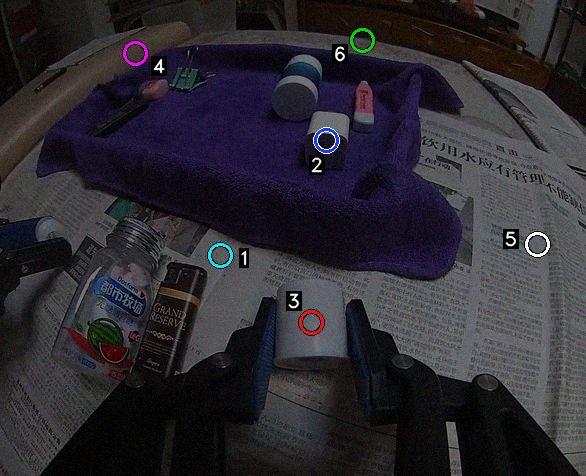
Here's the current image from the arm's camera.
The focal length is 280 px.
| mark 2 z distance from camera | 0.164 m |
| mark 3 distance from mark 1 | 0.072 m |
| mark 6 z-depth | 0.397 m |
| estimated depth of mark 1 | 0.150 m |
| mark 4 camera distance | 0.380 m |
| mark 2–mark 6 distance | 0.379 m |
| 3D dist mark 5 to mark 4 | 0.618 m |
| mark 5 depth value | 0.142 m |
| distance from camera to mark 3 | 0.100 m |
